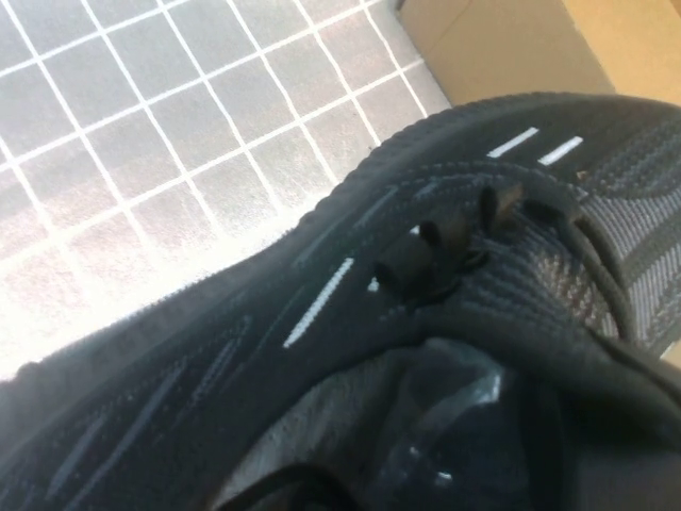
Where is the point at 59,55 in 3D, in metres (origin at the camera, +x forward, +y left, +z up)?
(0.367, 0.154, 0.118)

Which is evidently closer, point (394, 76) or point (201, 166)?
point (201, 166)

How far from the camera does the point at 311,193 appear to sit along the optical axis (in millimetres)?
391

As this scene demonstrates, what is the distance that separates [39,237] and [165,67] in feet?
0.402

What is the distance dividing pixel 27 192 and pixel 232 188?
11.0 centimetres

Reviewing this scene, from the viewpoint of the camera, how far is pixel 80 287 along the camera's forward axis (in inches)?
13.77

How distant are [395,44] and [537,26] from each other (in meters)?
0.119

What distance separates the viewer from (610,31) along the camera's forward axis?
464 mm

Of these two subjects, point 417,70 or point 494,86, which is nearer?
point 494,86

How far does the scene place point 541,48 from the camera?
33.0cm

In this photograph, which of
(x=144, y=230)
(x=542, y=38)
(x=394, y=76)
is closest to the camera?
(x=542, y=38)

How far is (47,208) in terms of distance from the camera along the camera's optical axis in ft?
1.155

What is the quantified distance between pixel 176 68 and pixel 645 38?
1.106 ft

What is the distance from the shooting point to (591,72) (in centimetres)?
31.1

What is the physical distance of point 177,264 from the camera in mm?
364

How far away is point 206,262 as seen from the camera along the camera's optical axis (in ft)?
1.210

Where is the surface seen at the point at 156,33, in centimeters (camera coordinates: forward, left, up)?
(38.3, 10.3, 13.7)

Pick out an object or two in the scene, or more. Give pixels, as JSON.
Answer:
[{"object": "shoe", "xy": [319, 309]}]
